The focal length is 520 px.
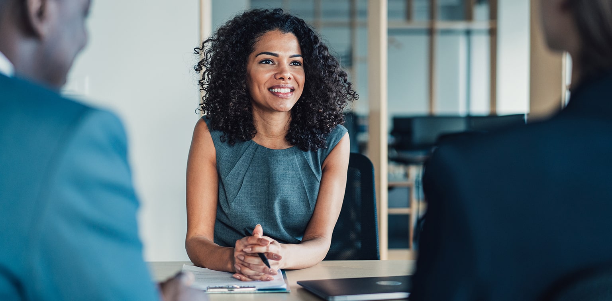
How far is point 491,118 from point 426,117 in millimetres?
2565

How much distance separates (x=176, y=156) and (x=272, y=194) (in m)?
1.22

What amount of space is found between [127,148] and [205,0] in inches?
93.8

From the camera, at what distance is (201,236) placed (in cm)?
156

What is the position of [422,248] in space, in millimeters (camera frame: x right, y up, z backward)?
(138, -115, -616)

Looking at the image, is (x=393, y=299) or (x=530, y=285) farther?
(x=393, y=299)

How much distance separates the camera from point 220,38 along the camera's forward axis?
197 centimetres

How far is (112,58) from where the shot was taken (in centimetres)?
271

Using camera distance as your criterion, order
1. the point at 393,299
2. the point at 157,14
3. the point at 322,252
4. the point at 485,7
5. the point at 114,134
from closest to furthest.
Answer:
the point at 114,134 < the point at 393,299 < the point at 322,252 < the point at 157,14 < the point at 485,7

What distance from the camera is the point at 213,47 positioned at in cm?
199

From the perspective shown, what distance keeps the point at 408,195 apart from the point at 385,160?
68.3 inches

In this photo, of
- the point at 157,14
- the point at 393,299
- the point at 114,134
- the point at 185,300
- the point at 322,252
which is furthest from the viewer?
the point at 157,14

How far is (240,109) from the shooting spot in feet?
5.92

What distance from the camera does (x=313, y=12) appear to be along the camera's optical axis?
8.33 metres

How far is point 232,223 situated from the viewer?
1671mm

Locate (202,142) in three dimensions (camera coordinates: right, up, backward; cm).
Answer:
(-34, 2, -171)

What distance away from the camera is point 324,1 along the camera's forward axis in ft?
27.2

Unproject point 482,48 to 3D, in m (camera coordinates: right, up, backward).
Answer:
(2.67, 1.54, -7.93)

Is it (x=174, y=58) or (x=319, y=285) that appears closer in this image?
(x=319, y=285)

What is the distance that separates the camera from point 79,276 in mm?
483

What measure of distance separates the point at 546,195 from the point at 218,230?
1.29m

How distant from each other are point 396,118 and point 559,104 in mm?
3597

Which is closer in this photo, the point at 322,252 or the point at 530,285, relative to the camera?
the point at 530,285
